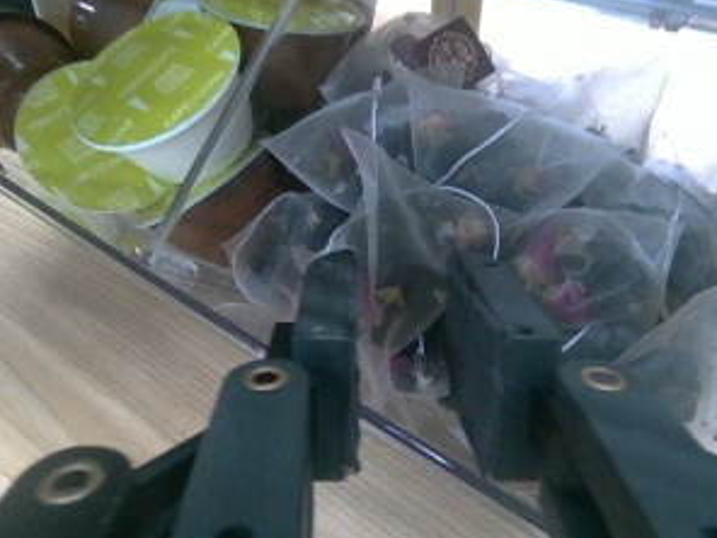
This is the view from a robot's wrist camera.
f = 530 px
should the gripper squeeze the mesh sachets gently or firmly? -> gently
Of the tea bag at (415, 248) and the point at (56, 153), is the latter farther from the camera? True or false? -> true
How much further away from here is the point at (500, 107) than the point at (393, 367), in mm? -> 26 millimetres
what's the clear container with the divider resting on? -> a light wood surface
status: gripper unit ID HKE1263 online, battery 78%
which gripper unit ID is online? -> HKE1263
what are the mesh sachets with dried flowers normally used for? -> They're steeped in hot water to make tea.
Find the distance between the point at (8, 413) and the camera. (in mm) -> 191 millimetres
